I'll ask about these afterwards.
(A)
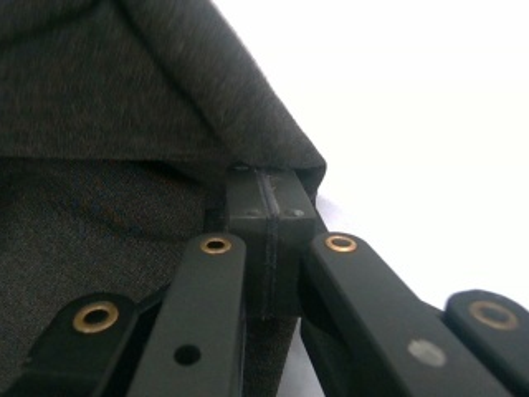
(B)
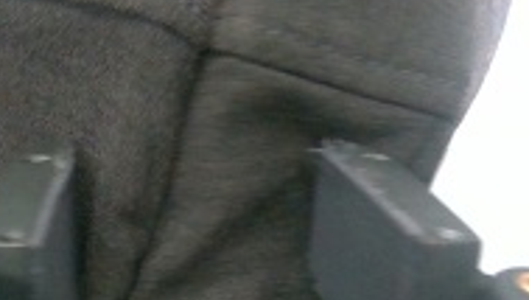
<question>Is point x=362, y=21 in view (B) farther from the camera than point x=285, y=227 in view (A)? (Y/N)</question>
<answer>Y</answer>
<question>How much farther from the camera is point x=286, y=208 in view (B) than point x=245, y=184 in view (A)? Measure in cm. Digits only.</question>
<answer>2.3</answer>
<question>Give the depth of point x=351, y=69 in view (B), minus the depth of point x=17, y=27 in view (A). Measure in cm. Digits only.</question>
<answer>3.4</answer>
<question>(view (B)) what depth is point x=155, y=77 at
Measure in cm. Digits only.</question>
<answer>11.7</answer>
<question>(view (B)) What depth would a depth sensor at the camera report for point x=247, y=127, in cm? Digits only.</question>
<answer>12.0</answer>
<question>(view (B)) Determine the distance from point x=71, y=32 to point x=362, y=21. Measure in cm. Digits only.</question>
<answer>5.8</answer>
